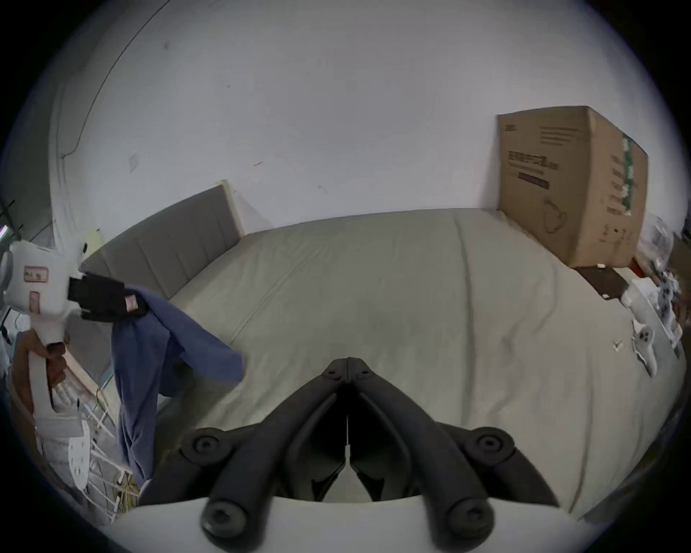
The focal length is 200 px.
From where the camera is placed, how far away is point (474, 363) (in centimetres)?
26.4

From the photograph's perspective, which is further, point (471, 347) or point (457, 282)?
point (457, 282)

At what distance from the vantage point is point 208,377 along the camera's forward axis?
1.062ft

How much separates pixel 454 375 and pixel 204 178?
60.76 inches

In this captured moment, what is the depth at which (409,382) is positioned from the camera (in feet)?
0.89

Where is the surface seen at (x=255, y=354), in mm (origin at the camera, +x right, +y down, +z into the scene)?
(-181, 156, 370)

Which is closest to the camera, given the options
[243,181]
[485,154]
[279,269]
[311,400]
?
[311,400]

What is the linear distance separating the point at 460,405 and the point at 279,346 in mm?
335

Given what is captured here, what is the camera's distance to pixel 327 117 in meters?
0.78

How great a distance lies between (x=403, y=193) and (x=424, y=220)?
0.719 ft

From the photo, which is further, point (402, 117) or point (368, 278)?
point (402, 117)

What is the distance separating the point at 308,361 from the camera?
13.34 inches

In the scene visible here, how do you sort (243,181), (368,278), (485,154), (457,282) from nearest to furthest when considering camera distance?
(457,282) → (368,278) → (485,154) → (243,181)

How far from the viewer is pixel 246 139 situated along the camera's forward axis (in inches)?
34.43

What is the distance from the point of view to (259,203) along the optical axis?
109.0 cm

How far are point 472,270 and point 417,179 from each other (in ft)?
2.05

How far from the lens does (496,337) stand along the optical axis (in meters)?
0.29

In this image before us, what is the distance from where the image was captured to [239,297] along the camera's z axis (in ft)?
1.84

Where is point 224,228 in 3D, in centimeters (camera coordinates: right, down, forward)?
(-69.0, -27.5, 101.7)

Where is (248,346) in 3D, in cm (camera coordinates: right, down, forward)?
(-20.5, 14.9, 38.9)

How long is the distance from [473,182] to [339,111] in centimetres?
73.5

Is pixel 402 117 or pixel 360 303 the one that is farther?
pixel 402 117

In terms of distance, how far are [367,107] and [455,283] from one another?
858 mm
